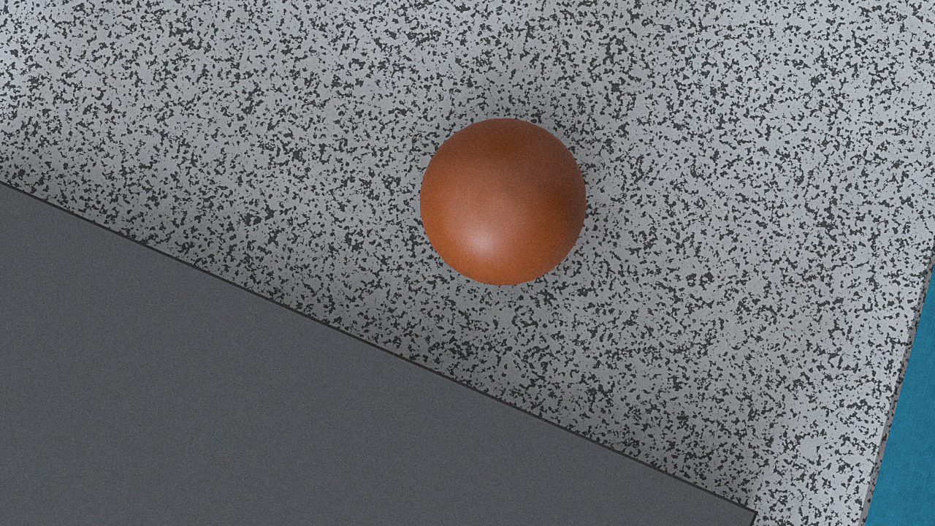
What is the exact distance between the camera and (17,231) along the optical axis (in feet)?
3.730

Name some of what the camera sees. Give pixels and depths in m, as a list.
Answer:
- ball (502, 201): 1.129 m

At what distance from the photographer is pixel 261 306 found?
3.727ft

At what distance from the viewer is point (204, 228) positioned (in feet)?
3.855

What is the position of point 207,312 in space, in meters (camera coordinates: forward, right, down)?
(1.136, -0.070, 0.013)

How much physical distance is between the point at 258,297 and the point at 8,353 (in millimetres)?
69

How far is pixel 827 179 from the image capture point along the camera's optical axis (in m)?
1.176

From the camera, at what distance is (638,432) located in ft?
3.845

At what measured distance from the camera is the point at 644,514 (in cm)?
113.3

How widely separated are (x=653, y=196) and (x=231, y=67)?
12.3cm

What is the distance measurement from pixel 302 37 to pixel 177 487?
135mm

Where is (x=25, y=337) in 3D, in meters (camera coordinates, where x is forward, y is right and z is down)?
(1.135, -0.119, 0.020)

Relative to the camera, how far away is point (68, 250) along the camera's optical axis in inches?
44.75

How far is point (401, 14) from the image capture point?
46.38 inches

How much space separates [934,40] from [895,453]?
0.885m
